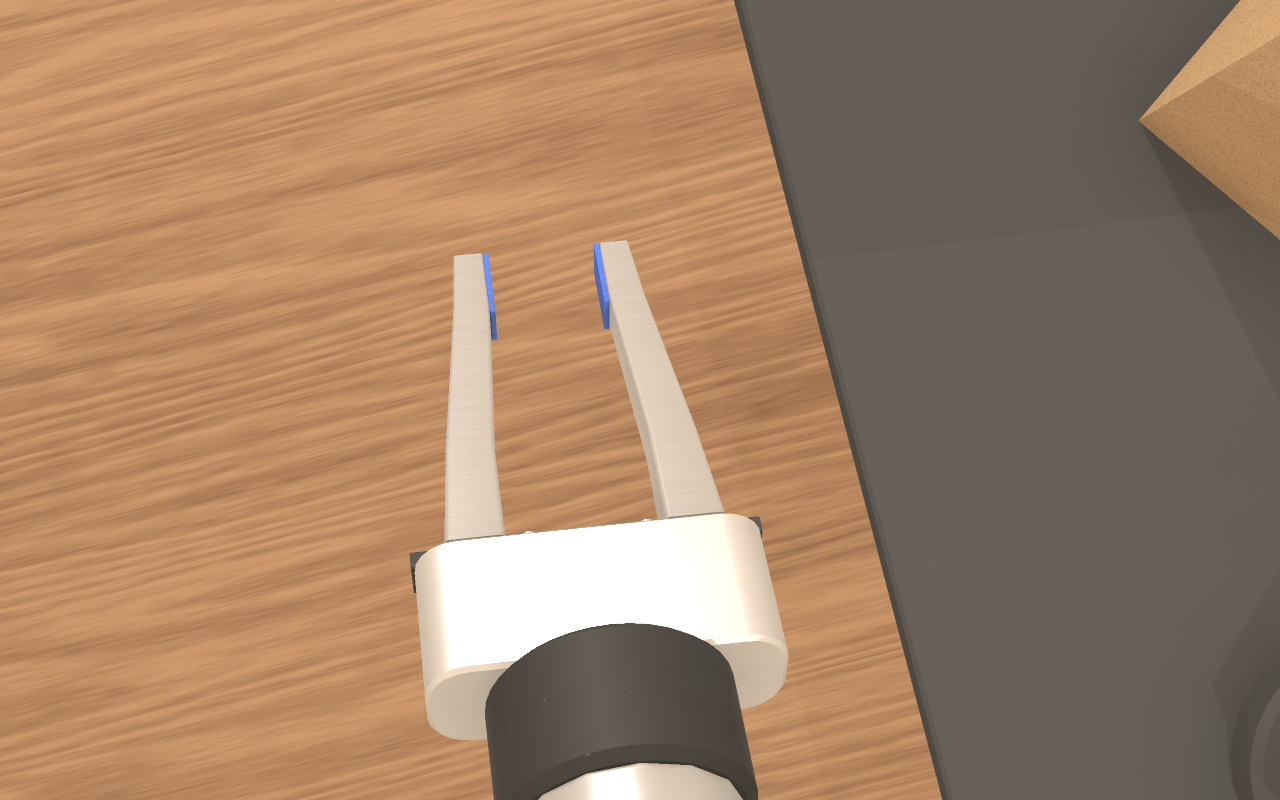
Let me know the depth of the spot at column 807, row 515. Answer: About 1516 millimetres.
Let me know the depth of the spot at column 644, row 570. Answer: About 546 millimetres.
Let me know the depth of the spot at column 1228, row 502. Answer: About 833 millimetres.
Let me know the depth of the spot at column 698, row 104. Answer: About 1520 millimetres.
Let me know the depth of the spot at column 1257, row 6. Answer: About 763 millimetres.
